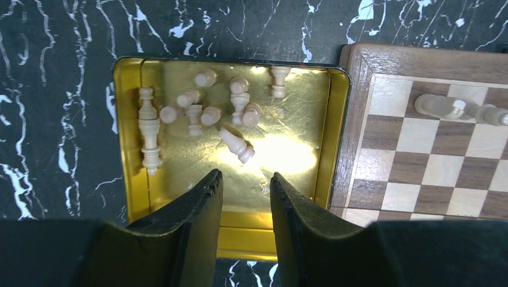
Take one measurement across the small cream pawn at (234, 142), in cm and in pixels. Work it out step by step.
True size ≈ 3.7 cm
Edges: (220, 128), (250, 158)
Size in pixels = sqrt((250 - 220)^2 + (158 - 128)^2) = 42 px
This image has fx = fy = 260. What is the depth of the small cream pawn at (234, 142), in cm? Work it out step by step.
Distance = focal length * true size / size in pixels = 260 * 3.7 / 42 = 22.9 cm
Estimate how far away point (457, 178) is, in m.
0.229
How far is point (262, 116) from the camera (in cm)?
23.8
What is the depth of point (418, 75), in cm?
20.4
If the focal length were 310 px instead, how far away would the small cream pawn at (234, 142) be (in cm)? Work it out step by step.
Distance = focal length * true size / size in pixels = 310 * 3.7 / 42 = 27.3 cm
